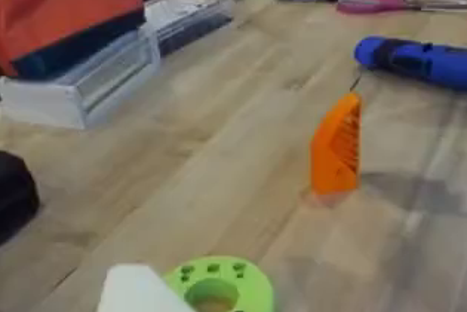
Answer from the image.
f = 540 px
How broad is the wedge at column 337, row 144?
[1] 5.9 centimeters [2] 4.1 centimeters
2
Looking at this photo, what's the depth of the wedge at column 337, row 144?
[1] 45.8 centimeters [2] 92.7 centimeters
1
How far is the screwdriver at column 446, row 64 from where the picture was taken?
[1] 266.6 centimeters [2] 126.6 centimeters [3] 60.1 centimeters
3
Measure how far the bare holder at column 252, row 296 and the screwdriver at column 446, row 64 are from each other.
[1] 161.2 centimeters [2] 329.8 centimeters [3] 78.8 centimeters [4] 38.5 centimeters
4
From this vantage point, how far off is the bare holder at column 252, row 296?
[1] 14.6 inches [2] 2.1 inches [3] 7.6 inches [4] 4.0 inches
1
